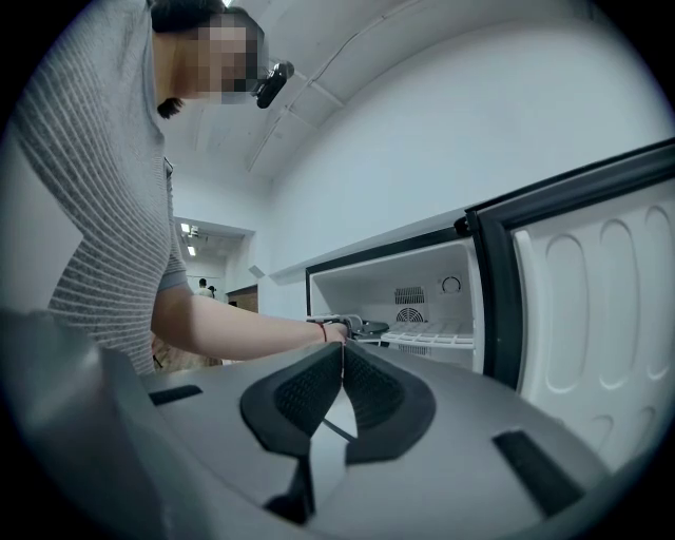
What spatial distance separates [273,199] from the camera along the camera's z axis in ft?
7.300

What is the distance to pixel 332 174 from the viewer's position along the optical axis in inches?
51.47

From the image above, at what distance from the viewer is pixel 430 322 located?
387mm

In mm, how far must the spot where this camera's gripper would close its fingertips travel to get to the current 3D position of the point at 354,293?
435

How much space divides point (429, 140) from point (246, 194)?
8.015 feet

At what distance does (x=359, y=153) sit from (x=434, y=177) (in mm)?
669

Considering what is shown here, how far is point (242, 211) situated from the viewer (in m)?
2.039

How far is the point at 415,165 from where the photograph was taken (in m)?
0.796

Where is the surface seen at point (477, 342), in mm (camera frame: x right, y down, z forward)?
(187, 104, 169)

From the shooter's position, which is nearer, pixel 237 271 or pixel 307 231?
pixel 307 231

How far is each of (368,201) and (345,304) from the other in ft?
2.556

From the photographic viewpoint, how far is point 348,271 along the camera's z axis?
359 mm

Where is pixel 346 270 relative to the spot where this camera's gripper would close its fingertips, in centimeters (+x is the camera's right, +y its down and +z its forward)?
(1.7, -4.5, 24.8)

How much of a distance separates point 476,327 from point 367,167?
118.1cm

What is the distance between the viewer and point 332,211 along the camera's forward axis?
4.147 ft

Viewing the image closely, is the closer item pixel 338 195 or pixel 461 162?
pixel 461 162

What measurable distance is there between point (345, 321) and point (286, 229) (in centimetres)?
176.3

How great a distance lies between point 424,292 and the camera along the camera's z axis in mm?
410

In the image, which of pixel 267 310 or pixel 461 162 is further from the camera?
pixel 267 310

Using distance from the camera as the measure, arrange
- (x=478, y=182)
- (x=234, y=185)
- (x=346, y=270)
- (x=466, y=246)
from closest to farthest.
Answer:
(x=466, y=246)
(x=346, y=270)
(x=478, y=182)
(x=234, y=185)

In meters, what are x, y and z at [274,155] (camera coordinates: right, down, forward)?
(-0.988, -1.643, 1.973)

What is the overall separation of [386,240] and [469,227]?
875 millimetres

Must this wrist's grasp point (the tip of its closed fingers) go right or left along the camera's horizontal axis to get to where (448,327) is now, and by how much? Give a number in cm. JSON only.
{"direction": "right", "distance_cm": 24.9}

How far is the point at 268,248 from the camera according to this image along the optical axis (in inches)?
86.82

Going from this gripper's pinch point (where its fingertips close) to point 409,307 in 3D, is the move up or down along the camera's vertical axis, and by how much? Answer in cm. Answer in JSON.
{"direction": "down", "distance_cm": 6.4}

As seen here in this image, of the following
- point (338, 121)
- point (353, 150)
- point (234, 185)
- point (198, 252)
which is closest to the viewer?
point (353, 150)

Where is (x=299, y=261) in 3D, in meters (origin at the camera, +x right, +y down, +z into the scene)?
(-0.428, -0.060, 1.565)
